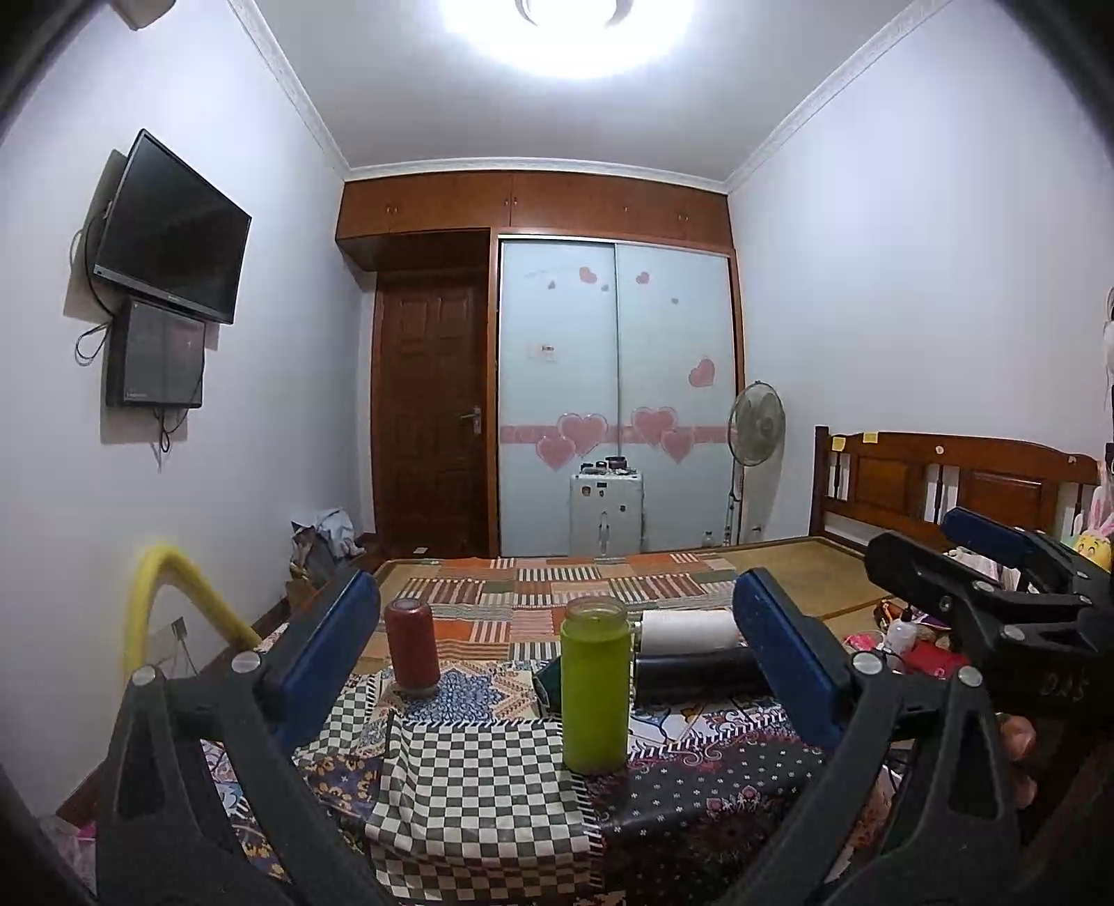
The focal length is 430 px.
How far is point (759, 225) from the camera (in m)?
2.064
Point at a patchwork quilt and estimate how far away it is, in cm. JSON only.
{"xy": [480, 787], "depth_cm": 29.5}
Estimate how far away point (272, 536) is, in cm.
157.4
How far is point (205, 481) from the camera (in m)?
1.112
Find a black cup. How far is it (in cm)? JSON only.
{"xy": [696, 672], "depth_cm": 42.1}
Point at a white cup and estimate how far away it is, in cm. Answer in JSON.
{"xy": [689, 631], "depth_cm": 48.7}
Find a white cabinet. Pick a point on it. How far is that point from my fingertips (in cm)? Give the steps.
Where the fingertips would meet: pixel (557, 560), depth ≈ 13.1 cm
White cabinet: pixel (606, 512), depth ≈ 204.6 cm
Forward = object depth - fingertip depth = 204.6 - 13.1 = 191.5 cm
Right of the fingertips ≈ 23.1 cm
Down from the fingertips ≈ 27.2 cm
Total distance = √(forward² + right² + down²) = √(191.5² + 23.1² + 27.2²) = 194.8 cm
